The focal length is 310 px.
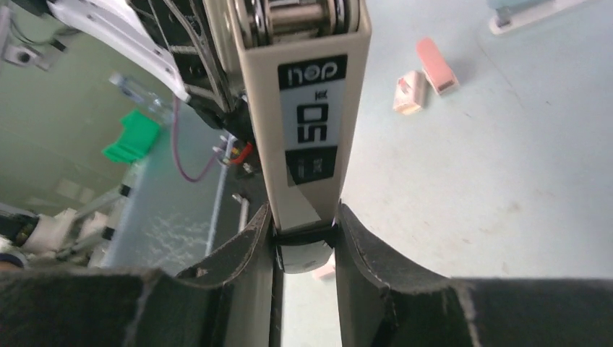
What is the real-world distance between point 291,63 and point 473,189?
0.992 ft

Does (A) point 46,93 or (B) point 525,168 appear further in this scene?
(A) point 46,93

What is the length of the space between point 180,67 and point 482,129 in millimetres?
305

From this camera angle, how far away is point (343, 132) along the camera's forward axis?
8.1 cm

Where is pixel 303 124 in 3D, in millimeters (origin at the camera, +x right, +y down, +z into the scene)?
(-1, -12, 76)

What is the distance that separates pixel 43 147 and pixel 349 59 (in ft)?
6.16

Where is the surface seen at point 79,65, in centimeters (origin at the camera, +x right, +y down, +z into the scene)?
(-94.1, -44.4, 126.4)

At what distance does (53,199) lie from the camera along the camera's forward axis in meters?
1.66

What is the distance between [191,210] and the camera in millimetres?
598

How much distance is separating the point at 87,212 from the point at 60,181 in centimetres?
95.8

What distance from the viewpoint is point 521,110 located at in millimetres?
321

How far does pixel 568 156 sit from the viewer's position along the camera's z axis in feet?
0.91

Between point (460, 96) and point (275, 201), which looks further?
point (460, 96)

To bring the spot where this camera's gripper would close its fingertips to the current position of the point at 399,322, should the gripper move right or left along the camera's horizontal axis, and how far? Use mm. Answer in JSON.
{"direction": "right", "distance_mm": 16}

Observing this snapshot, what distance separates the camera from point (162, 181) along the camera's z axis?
73.4 cm

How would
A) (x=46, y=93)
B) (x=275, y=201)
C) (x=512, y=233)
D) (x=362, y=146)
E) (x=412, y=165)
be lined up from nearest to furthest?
(x=275, y=201) < (x=512, y=233) < (x=412, y=165) < (x=362, y=146) < (x=46, y=93)

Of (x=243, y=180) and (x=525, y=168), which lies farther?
(x=243, y=180)

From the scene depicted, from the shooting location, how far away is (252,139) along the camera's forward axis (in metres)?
0.56

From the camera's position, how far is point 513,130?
0.32 metres

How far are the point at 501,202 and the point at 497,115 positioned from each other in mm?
103

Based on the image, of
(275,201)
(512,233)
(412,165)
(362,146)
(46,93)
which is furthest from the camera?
(46,93)

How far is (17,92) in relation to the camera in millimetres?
1267

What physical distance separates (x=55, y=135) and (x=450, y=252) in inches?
68.96

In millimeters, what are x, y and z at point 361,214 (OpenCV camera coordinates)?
(63, 49, 373)

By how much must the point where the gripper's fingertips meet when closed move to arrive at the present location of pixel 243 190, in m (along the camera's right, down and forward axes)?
(-0.109, 0.012, 0.380)

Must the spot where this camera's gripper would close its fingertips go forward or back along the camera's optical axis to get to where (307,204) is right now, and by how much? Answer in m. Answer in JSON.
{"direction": "back", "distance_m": 0.043}

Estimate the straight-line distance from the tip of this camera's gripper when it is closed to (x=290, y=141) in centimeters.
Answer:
7.4
